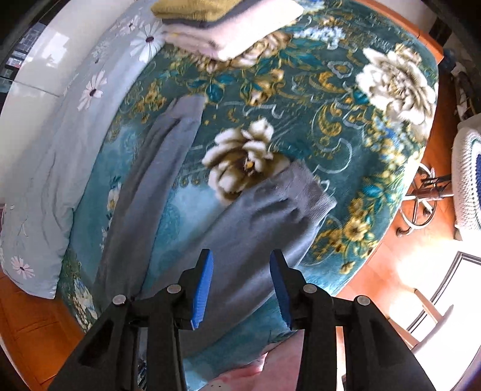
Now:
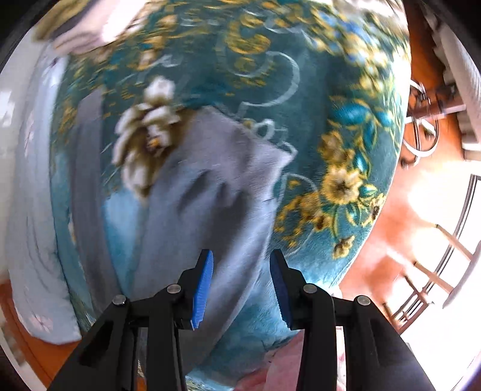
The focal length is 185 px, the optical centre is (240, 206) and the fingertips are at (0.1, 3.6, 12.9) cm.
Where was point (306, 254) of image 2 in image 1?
[325, 266]
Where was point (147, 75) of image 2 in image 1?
[252, 111]
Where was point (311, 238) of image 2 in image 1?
[330, 256]
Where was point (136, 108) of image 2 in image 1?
[241, 133]
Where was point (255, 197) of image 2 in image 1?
[313, 223]
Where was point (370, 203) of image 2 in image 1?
[368, 244]
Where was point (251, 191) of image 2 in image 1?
[311, 218]
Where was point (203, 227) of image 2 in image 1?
[269, 232]
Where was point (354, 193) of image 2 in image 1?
[360, 236]
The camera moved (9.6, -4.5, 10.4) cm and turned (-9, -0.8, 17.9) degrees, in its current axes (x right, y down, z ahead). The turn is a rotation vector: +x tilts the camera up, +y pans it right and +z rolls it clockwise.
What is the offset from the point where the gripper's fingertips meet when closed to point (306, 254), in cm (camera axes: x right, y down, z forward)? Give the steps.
Same point in image 1: (325, 266)
Lens distortion: significant, but it mostly cancels in the depth
Without the rotation = (325, 266) rotated by (9, 0.8, -17.9) degrees = (335, 208)
Parallax in y = 208 − 254 = -46 px
Pixels from centre = 208 − 206 = 2 px
Depth = (focal length × move down − pixels from centre × move ahead) / parallax = (185 × (-4.5) − 2 × 10.4) / (-46) = (-832.5 − 20.8) / (-46) = -853.3 / (-46) = 18.6 cm
Right of the camera ≈ 7.1 cm
Down from the camera ≈ 5.2 cm
Offset = (right, down, depth) − fingertips = (7.1, 5.2, 18.6) − (0.1, 3.6, 12.9) = (7.0, 1.6, 5.7) cm
Between the fingers? no
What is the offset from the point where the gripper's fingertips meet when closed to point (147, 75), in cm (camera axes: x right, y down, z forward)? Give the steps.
Same point in image 1: (252, 111)
Lens distortion: too large to triangulate
Depth ≈ 18.3 cm
Right of the camera ≈ -12.9 cm
Down from the camera ≈ -18.1 cm
Offset = (right, down, depth) − fingertips = (-12.9, -18.1, 18.3) − (0.1, 3.6, 12.9) = (-13.0, -21.7, 5.4) cm
Between the fingers? no
